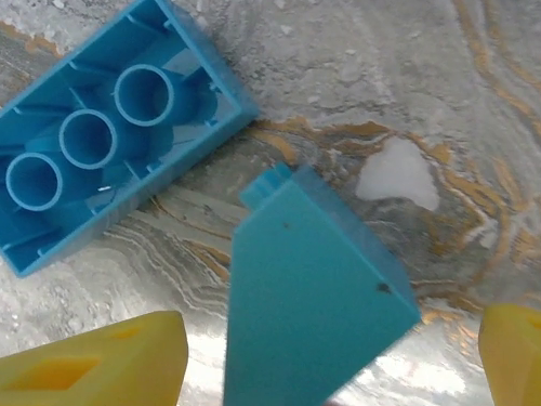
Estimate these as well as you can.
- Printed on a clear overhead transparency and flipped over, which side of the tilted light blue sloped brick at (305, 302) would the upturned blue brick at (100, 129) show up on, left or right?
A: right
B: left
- A
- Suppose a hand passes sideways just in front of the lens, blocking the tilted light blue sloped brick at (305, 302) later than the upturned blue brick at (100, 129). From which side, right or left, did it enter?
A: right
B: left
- B
